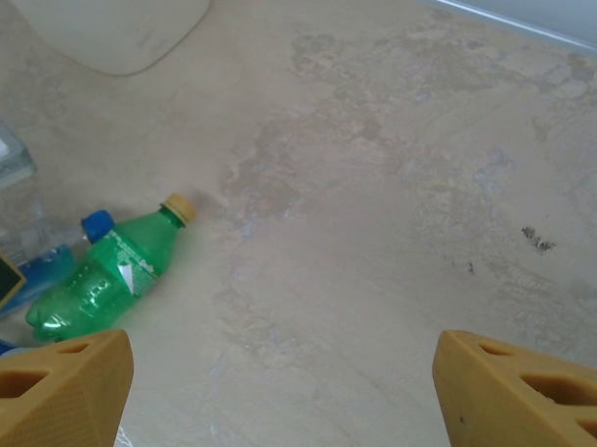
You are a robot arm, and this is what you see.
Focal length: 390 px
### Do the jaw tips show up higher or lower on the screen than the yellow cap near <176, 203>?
lower

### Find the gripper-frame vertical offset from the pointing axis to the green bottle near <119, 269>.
11.3 centimetres down

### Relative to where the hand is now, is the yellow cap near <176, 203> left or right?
left

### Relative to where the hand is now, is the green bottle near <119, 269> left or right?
left

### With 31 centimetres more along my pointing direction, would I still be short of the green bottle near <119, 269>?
no

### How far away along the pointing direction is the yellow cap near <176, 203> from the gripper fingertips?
about 24.8 centimetres

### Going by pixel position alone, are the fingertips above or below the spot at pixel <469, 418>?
above

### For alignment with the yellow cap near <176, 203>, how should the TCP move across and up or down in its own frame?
9.8 centimetres left / 8.3 centimetres down

